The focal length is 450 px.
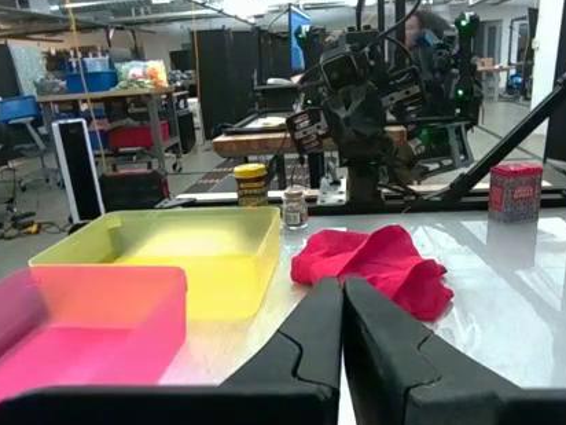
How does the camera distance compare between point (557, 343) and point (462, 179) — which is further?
point (462, 179)

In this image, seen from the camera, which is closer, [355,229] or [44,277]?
[44,277]

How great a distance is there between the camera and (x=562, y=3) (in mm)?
3333

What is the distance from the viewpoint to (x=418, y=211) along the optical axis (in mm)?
736

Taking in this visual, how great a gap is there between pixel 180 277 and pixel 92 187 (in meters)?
2.062

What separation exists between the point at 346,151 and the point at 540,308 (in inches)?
14.84

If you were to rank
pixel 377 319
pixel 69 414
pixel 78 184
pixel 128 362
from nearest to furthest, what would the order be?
pixel 69 414 → pixel 377 319 → pixel 128 362 → pixel 78 184

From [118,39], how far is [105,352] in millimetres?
4584

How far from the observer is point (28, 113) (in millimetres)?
3762

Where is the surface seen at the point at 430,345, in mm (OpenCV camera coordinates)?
(23, 21, 68)

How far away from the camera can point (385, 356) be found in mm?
68

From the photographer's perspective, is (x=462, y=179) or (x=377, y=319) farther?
(x=462, y=179)

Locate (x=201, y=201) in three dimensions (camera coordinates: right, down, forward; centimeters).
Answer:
(-16.0, -2.1, 88.9)

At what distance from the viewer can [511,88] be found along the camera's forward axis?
4010 millimetres

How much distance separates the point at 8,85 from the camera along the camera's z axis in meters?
4.061

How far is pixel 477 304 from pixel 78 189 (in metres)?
2.201

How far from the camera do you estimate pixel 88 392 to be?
3.4 centimetres

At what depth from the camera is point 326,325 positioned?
7.6 cm

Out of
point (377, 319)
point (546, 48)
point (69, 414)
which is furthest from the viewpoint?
point (546, 48)

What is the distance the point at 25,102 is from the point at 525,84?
14.067 ft

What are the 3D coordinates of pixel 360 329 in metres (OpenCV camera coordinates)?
(0.014, 0.021, 0.081)

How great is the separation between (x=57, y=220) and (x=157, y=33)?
206.2 cm

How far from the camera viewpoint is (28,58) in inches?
163.07
